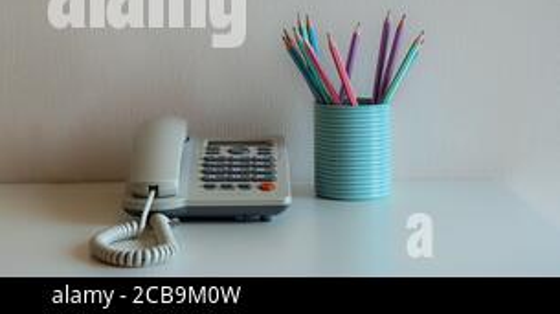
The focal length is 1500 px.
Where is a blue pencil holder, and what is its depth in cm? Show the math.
Location: (353, 151)
Endpoints: (353, 107), (353, 201)
Size in pixels = 201 - 107 = 94 px
Actual size ~ 10.2 cm
Depth = focal length * actual size / size in pixels = 1500 * 10.2 / 94 = 162.8 cm
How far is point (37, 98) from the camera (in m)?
1.765
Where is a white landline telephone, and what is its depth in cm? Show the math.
Location: (191, 188)
Endpoints: (90, 241), (285, 149)
Size in pixels = sqrt((285 - 90)**2 + (241 - 149)**2) = 216 px
Actual size ~ 22.3 cm
Depth = focal length * actual size / size in pixels = 1500 * 22.3 / 216 = 154.9 cm
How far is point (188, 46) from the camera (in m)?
1.756
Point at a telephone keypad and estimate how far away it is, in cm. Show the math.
Location: (237, 166)
Endpoints: (199, 166), (274, 166)
Size in pixels = 274 - 199 = 75 px
Actual size ~ 8.0 cm
Depth = focal length * actual size / size in pixels = 1500 * 8.0 / 75 = 160.0 cm
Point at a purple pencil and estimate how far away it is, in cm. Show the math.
Location: (380, 59)
Endpoints: (375, 101), (388, 11)
Size in pixels = sqrt((388 - 375)**2 + (101 - 11)**2) = 91 px
Actual size ~ 10.1 cm
Depth = focal length * actual size / size in pixels = 1500 * 10.1 / 91 = 166.5 cm
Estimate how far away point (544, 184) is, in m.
1.760
